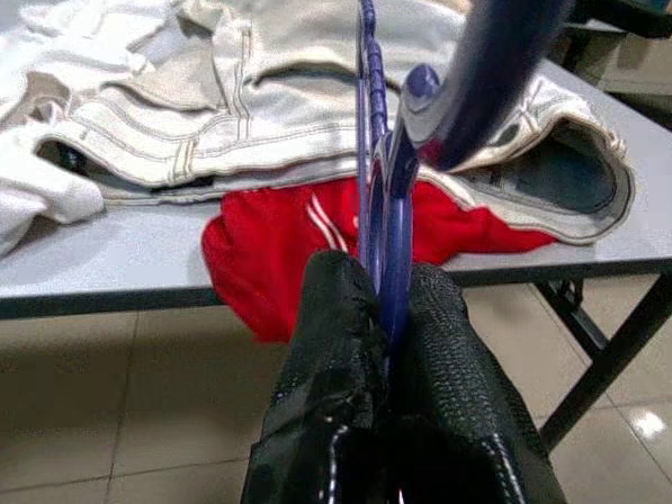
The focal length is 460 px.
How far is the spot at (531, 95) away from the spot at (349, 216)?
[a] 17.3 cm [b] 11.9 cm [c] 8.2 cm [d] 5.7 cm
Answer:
[a] 17.3 cm
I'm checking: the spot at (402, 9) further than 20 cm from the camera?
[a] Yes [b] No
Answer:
[a] Yes
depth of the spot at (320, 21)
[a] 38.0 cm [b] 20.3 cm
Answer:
[a] 38.0 cm
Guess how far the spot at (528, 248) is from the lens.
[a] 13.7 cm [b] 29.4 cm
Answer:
[b] 29.4 cm
